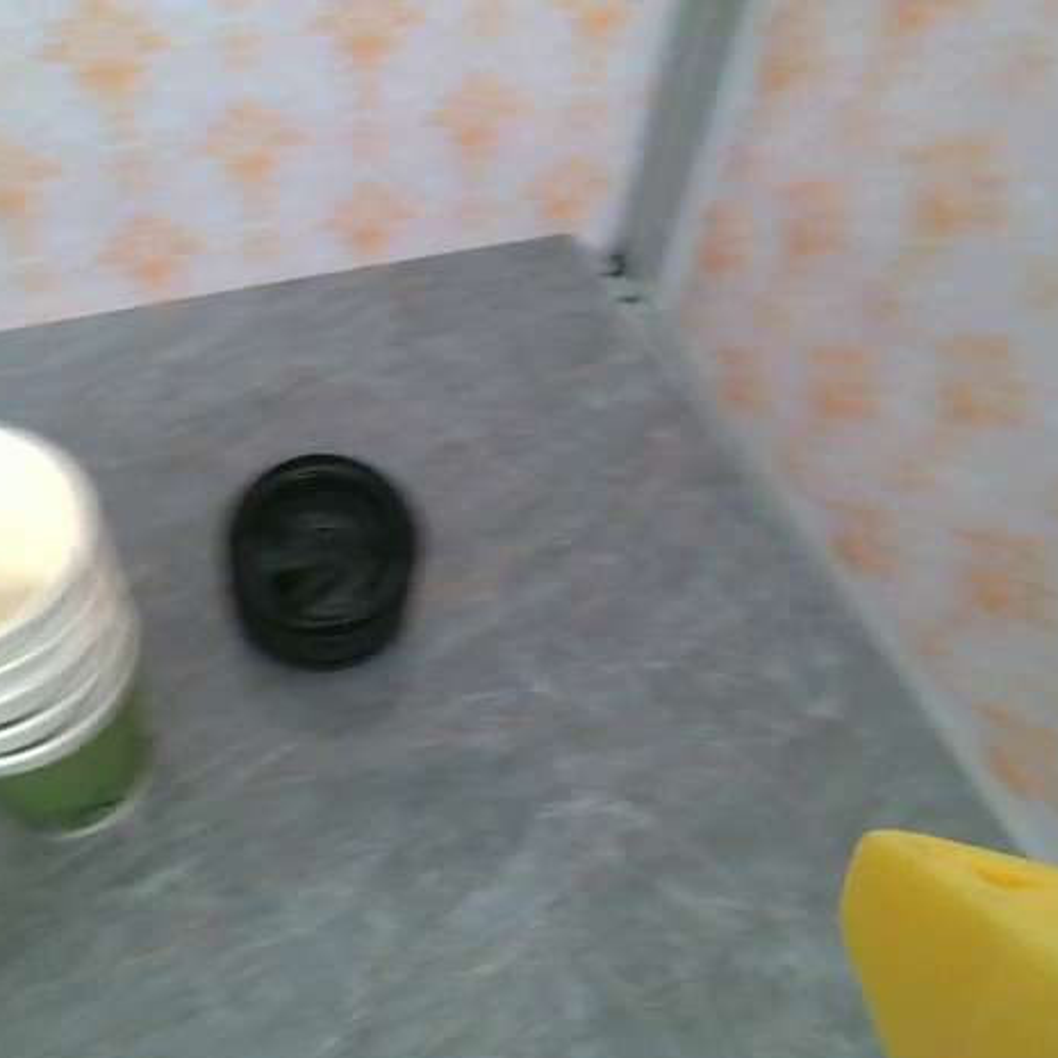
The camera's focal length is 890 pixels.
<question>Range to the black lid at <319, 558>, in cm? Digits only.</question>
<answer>41.1</answer>
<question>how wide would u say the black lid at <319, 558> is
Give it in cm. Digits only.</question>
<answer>8.4</answer>
